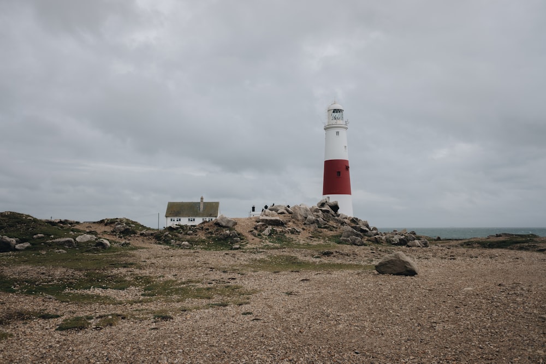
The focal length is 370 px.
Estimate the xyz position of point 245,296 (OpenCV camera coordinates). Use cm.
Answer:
(-161, 668, 2156)

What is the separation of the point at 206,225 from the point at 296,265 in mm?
19625

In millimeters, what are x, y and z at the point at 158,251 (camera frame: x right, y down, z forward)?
(-11414, 6919, 36781)

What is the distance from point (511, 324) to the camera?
49.1ft

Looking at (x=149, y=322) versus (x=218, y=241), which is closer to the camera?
(x=149, y=322)

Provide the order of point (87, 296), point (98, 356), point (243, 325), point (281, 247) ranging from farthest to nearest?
point (281, 247) > point (87, 296) > point (243, 325) > point (98, 356)

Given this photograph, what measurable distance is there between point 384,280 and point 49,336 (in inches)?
735

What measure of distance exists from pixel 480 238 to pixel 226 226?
4041 centimetres

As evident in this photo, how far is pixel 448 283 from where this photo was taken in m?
22.8

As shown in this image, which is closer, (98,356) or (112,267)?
(98,356)

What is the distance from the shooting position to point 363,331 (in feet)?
49.3

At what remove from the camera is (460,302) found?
18406 mm

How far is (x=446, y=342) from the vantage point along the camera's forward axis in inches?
534

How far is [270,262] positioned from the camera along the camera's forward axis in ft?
112

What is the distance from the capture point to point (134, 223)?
5019cm

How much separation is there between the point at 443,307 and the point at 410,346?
536cm

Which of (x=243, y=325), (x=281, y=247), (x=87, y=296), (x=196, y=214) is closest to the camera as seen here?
(x=243, y=325)

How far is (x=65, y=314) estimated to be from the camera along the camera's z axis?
702 inches

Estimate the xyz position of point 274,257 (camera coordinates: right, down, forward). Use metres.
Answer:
(0.19, 7.37, 35.81)

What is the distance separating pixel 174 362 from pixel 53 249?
28.0 metres

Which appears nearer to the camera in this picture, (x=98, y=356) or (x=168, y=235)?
(x=98, y=356)

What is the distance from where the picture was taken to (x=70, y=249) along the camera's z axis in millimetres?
35406

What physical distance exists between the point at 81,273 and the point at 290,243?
2431cm
